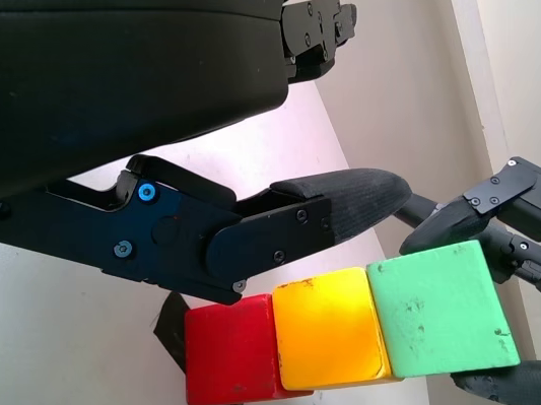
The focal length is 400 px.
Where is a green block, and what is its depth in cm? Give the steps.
Pixel: (435, 298)
Endpoints: (428, 251), (456, 370)
Size in pixels = √((456 - 428)² + (370 - 251)²) = 122 px
True size ≈ 4.5 cm
Depth = focal length × true size / size in pixels = 400 × 4.5 / 122 = 14.8 cm
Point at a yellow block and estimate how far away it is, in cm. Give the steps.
Pixel: (330, 337)
Endpoints: (322, 275), (340, 387)
Size in pixels = √((340 - 322)² + (387 - 275)²) = 113 px
True size ≈ 4.5 cm
Depth = focal length × true size / size in pixels = 400 × 4.5 / 113 = 15.9 cm
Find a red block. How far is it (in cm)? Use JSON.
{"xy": [230, 344], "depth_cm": 18.2}
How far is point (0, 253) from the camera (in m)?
0.135
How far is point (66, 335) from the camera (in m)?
0.146
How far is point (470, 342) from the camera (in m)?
0.149
